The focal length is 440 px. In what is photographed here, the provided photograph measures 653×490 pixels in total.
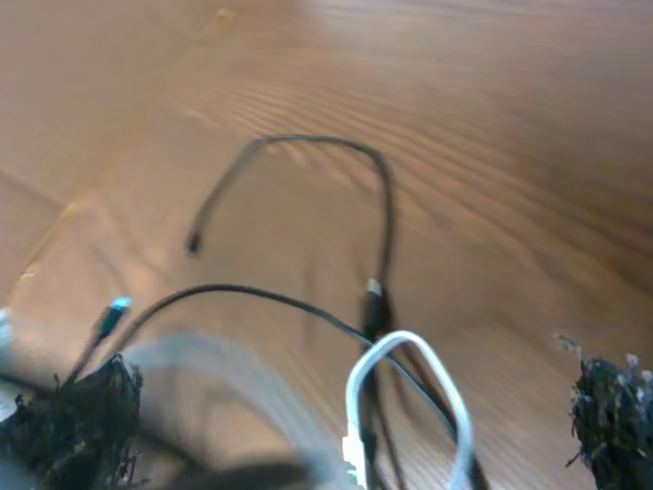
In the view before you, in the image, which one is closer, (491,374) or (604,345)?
(604,345)

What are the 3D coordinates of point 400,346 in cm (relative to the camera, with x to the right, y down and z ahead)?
(4.8, 6.6, 28.5)

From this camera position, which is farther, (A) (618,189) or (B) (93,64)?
(B) (93,64)

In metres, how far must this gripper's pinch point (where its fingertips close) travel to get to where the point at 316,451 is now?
0.22

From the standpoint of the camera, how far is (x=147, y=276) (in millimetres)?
533

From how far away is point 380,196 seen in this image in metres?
0.36

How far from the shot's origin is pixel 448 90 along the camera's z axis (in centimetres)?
36.8

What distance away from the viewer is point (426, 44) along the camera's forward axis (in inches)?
16.37

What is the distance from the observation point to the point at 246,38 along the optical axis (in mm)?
703

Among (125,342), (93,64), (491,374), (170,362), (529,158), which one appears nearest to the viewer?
(491,374)

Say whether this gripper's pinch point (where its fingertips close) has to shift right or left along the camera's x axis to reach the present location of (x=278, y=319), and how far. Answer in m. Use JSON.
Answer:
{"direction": "left", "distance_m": 0.043}

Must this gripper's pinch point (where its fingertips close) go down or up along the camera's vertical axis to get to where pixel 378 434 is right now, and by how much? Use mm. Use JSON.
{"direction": "down", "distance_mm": 81}

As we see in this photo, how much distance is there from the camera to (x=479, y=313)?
262 mm

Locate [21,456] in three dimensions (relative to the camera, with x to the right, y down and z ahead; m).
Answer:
(-0.046, 0.032, 0.069)

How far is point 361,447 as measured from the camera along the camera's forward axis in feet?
0.88

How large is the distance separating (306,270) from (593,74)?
0.835 feet

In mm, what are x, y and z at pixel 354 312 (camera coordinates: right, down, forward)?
(21, 49, 320)

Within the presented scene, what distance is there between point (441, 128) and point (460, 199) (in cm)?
7.6

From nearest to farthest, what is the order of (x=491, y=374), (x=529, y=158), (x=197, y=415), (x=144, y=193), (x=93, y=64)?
(x=491, y=374), (x=529, y=158), (x=197, y=415), (x=144, y=193), (x=93, y=64)

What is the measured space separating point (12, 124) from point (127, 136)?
0.17 m

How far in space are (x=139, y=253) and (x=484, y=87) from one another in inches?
17.74

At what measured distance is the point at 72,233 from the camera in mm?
760

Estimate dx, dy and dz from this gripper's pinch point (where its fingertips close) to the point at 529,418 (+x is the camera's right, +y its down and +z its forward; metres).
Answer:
(0.100, 0.054, 0.125)

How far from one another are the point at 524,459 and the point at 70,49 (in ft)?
2.72

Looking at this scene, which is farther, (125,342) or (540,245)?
(125,342)

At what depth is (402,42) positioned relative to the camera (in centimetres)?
44.2

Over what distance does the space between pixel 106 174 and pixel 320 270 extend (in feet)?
1.96
